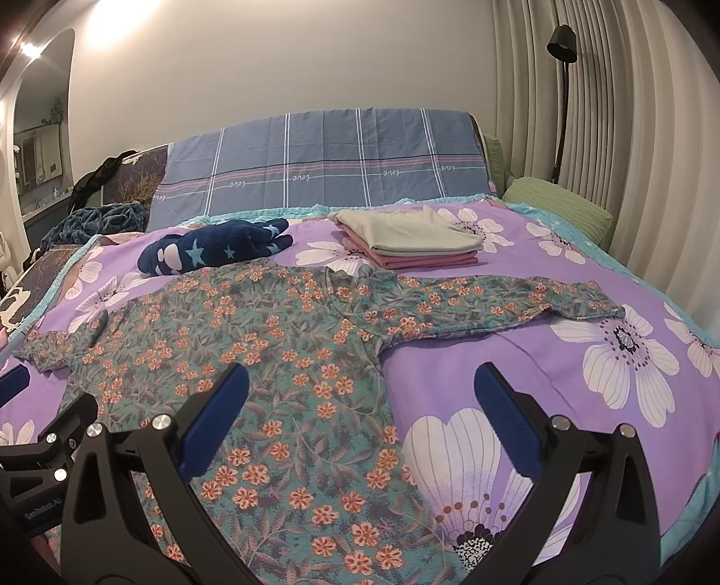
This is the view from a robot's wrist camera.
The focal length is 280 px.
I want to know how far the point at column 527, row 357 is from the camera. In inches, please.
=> about 9.5 inches
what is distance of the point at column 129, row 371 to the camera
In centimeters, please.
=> about 24.0 centimeters
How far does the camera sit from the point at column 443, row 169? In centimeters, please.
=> about 105.0 centimeters
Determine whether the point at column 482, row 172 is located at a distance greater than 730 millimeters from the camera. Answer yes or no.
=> yes
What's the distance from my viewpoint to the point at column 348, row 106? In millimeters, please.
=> about 1108 millimeters
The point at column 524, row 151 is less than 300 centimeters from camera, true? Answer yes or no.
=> yes
